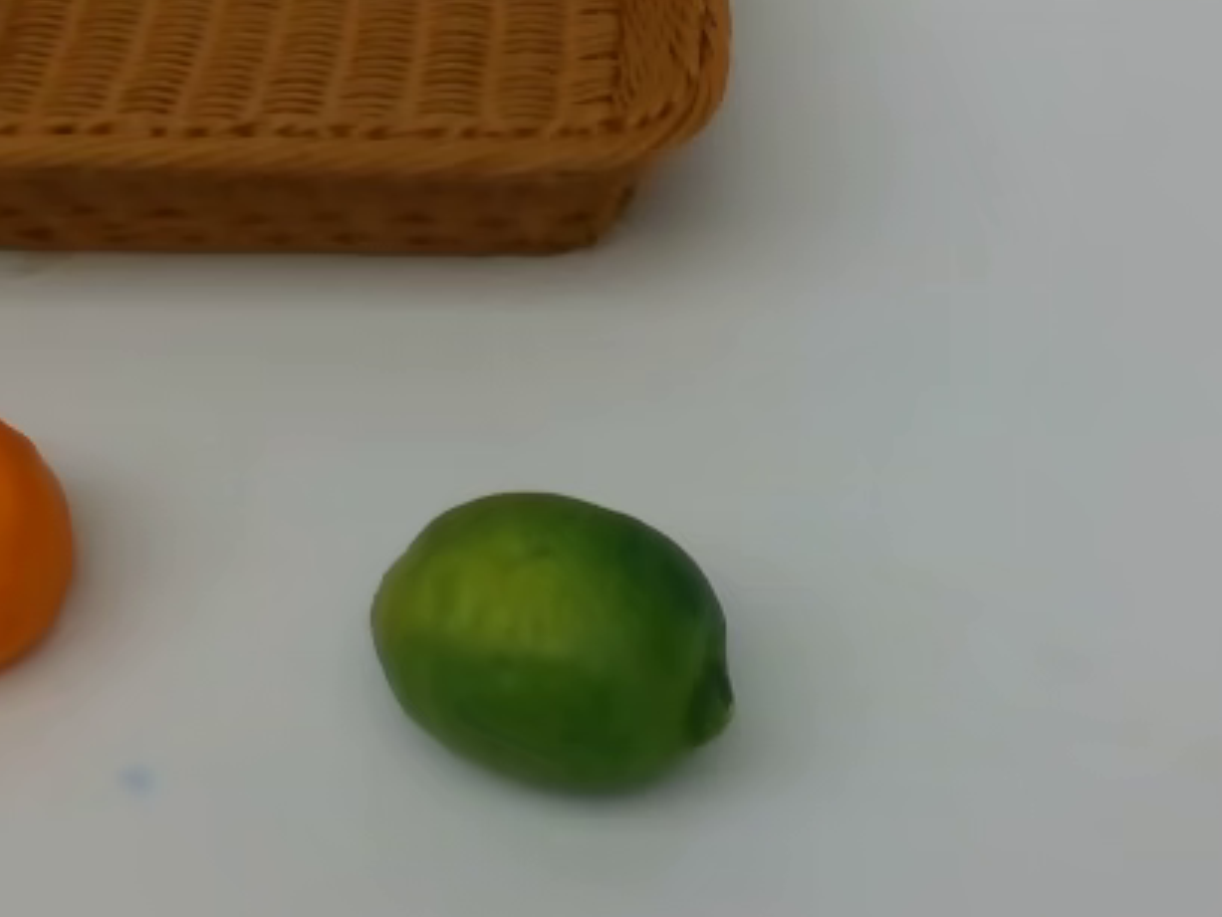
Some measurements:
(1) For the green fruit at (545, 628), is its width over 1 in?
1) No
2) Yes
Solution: 2) Yes
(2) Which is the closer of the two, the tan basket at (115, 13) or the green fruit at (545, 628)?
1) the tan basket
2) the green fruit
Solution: 2) the green fruit
